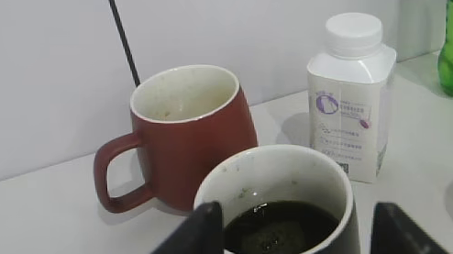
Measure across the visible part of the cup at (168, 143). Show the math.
Actual size ≈ 12.8 cm
Edges: (104, 206), (236, 78)
Apparent size = √((236 − 104)² + (206 − 78)²) = 184 px
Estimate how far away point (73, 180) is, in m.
0.379
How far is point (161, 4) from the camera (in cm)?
36.8
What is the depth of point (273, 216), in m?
0.267
